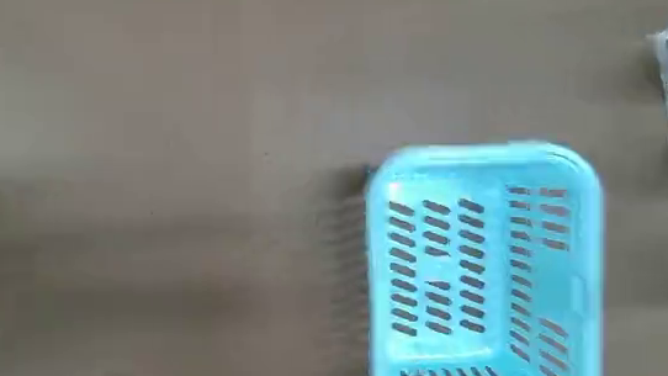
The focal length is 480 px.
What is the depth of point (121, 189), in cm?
55.7
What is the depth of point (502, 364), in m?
0.542
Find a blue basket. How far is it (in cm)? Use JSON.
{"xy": [482, 286], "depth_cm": 55.8}
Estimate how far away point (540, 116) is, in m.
0.549
